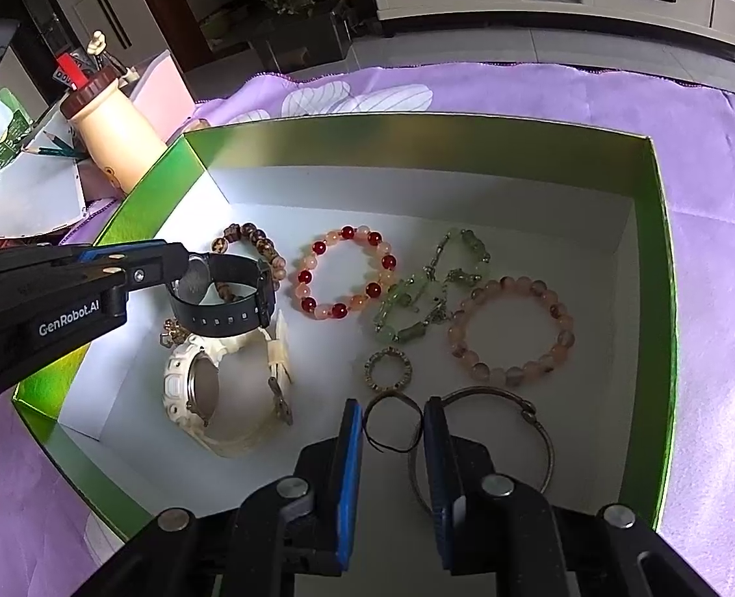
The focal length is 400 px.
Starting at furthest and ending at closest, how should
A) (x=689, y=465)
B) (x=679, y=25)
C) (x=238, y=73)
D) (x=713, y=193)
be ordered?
(x=238, y=73)
(x=679, y=25)
(x=713, y=193)
(x=689, y=465)

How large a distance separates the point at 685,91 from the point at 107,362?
1.699ft

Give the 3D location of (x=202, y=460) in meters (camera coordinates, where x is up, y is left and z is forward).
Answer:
(-0.082, 0.087, 0.182)

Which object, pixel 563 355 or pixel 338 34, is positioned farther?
pixel 338 34

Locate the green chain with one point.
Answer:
(435,290)

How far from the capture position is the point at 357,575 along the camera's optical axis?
0.135 m

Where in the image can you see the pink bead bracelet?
(509,332)

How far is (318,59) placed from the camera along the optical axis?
57.31 inches

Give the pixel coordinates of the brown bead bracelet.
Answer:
[252, 240]

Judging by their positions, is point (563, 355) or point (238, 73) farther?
point (238, 73)

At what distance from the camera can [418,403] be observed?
170mm

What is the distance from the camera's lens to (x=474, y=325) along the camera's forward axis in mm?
181

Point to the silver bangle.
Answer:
(505, 439)

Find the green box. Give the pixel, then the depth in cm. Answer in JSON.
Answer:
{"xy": [659, 275], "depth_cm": 10.4}

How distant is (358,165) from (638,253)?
0.148 metres

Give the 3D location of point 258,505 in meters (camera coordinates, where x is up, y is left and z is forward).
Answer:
(-0.040, 0.022, 0.068)

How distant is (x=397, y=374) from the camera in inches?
7.09

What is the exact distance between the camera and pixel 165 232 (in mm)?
244

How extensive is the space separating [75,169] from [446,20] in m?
1.587

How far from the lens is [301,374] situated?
0.638ft

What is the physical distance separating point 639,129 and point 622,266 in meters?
0.155

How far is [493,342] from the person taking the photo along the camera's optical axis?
0.174m

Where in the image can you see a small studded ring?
(388, 371)
